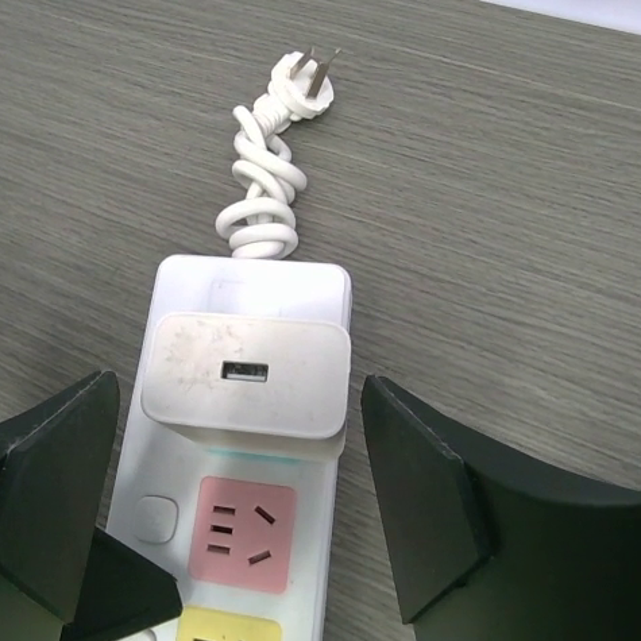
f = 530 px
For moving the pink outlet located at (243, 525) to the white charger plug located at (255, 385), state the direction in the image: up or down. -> Up.
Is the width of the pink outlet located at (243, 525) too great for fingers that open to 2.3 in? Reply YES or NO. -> NO.
